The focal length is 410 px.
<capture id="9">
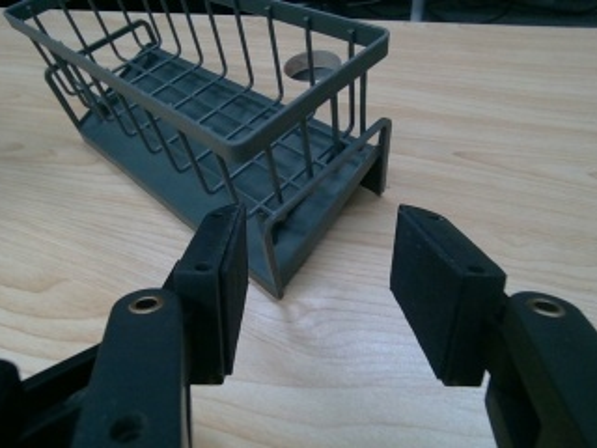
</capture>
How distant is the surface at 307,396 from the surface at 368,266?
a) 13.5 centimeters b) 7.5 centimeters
b

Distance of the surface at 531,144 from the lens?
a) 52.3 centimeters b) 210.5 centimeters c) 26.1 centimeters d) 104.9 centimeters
c

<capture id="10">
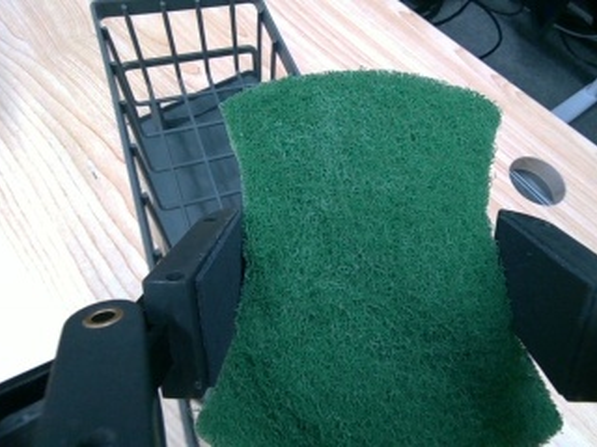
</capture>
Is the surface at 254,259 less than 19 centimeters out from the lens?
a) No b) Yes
b

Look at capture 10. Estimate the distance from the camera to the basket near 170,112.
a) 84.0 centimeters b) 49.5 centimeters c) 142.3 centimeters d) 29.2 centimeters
d

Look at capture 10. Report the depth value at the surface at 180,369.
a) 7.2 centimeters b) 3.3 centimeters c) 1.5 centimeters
a

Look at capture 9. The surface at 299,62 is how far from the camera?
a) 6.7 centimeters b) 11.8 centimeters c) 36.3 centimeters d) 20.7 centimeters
c

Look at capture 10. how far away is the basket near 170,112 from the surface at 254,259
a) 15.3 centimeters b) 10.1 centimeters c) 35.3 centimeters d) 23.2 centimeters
d

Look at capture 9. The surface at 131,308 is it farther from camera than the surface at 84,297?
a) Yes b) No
b

